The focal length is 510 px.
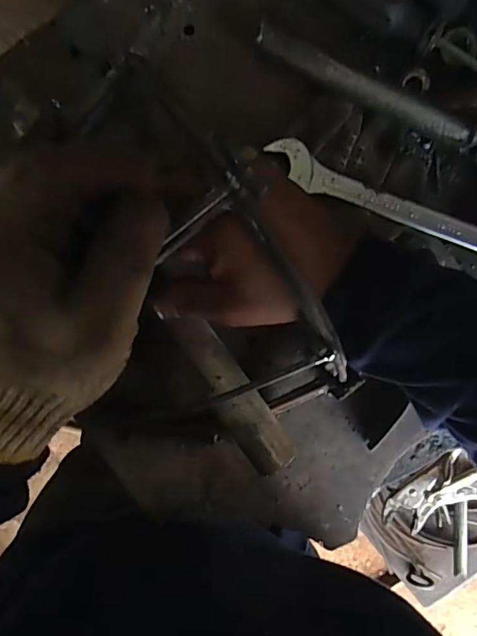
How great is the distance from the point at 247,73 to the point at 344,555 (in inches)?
47.44

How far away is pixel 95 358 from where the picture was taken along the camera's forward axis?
0.723 feet

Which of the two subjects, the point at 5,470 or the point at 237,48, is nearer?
the point at 5,470

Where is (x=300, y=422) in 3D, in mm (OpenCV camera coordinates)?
(47, 81, 376)

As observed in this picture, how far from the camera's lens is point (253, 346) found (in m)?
0.391

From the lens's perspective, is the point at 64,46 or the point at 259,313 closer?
the point at 259,313

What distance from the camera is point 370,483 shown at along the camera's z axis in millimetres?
371

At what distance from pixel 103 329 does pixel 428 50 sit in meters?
0.312

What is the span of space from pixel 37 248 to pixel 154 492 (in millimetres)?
230

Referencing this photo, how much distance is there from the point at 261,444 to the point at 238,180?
16.7 centimetres

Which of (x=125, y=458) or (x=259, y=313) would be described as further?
(x=125, y=458)

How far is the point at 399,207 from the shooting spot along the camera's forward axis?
358mm

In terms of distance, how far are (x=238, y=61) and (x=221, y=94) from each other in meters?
0.024

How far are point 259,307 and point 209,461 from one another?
0.147 meters

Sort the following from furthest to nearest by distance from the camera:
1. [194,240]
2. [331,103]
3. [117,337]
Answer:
[331,103]
[194,240]
[117,337]

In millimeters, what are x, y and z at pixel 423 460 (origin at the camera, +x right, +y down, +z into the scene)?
(151, 117, 395)

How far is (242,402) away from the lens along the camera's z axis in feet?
1.080

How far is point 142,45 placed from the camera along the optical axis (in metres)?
0.373

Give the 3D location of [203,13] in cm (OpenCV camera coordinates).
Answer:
(-2.3, -20.3, 37.4)

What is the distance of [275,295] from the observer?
28.1cm

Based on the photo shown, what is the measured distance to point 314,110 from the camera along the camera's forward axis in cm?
36.4

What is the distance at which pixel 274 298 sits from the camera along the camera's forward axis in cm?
28.2

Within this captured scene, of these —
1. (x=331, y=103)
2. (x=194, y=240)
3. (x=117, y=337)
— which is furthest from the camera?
(x=331, y=103)
